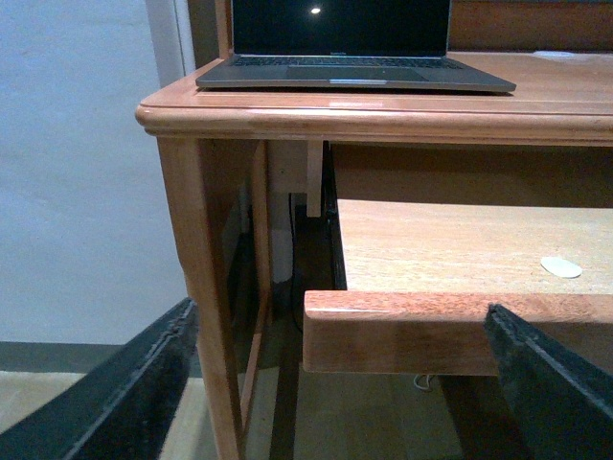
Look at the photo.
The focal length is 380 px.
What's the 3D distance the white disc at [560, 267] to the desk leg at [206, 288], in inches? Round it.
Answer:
13 in
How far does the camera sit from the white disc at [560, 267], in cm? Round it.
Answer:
26 cm
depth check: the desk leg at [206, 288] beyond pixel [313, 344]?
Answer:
yes
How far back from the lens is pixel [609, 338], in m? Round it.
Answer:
0.19 m
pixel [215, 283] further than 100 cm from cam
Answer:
no
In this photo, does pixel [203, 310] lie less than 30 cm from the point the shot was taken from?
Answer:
no
